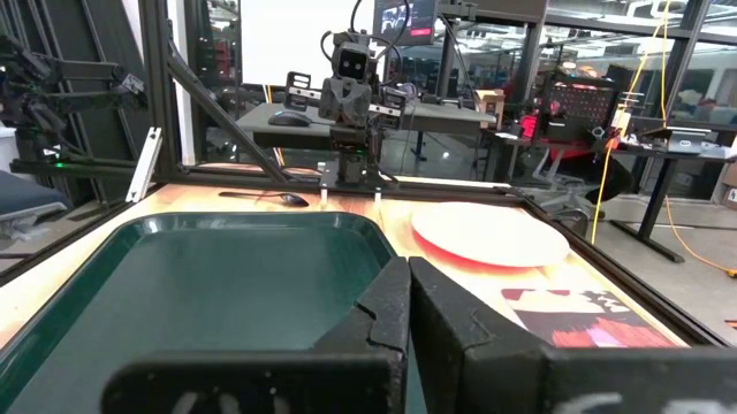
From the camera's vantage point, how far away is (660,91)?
314.0cm

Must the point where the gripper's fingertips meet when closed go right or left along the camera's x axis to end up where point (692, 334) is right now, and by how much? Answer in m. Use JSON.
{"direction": "right", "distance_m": 0.328}

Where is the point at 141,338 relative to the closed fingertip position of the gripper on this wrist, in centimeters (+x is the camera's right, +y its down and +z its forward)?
(-22.0, 9.8, 22.0)

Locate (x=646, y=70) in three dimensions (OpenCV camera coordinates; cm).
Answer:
(229.2, -116.7, 312.5)

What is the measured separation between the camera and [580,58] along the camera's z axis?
128.52 inches

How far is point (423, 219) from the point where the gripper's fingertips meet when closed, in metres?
0.56

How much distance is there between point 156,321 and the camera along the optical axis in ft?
1.16

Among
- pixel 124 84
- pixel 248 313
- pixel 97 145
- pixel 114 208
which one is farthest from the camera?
pixel 97 145

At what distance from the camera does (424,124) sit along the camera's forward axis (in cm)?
112.0

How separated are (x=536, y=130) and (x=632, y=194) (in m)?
2.03

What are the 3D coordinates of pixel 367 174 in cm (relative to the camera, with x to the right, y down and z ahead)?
(-1.6, -7.2, 79.0)

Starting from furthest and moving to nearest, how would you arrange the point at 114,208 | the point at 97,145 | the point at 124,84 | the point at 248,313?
1. the point at 97,145
2. the point at 124,84
3. the point at 114,208
4. the point at 248,313

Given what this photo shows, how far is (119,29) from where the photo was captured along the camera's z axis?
268.9 cm

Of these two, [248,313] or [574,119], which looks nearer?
[248,313]

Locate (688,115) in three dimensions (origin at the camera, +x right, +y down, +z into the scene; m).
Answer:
(2.828, -0.842, 3.344)

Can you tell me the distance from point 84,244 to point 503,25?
11.077ft

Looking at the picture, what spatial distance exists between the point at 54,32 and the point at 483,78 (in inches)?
118.30

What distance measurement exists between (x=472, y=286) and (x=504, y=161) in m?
2.45

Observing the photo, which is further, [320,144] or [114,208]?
[320,144]

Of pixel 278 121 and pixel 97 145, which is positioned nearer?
pixel 278 121

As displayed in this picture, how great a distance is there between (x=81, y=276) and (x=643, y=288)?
2.154 feet

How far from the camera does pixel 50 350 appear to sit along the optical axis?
0.31 metres

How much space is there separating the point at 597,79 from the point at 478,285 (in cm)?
228.3

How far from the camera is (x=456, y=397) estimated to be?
0.06 m

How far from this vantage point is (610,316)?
42.2cm

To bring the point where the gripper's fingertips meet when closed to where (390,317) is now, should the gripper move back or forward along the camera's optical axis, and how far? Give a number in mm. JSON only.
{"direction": "back", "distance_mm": 41}

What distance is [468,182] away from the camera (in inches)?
36.76
